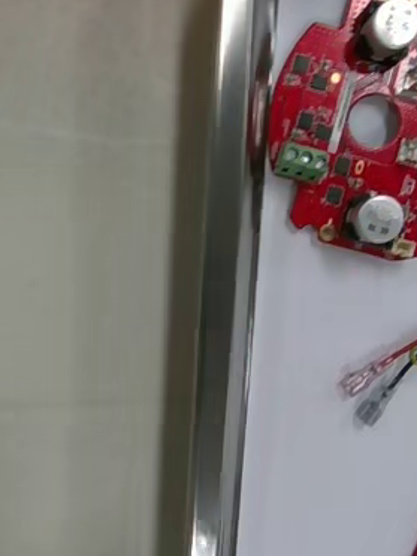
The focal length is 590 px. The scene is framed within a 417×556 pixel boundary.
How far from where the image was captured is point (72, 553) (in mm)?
214

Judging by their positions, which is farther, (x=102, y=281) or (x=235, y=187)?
(x=102, y=281)

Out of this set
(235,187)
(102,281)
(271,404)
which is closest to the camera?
(235,187)

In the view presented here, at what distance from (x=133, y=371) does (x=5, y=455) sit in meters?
0.056

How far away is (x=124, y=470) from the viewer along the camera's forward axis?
21.5cm

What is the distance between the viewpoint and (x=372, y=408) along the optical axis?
23.9 cm

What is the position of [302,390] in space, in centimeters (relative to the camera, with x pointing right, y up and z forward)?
(3.7, -4.5, 23.3)

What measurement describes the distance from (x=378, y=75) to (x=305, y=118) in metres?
0.030

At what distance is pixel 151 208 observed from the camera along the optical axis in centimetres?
20.8

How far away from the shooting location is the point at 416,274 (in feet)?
0.782

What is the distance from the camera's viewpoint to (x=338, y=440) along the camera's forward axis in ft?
0.785

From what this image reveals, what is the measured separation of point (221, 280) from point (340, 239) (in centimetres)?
5.9

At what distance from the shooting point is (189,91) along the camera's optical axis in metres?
0.207

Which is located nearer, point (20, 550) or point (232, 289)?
point (232, 289)

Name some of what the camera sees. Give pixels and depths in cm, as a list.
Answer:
- round red circuit board (392, 129): 22.6 cm

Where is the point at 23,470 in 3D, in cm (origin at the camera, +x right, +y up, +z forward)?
(-6.8, -7.0, 20.7)

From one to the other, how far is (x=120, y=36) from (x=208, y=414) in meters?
0.128

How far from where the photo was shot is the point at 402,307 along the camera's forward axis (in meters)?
0.239
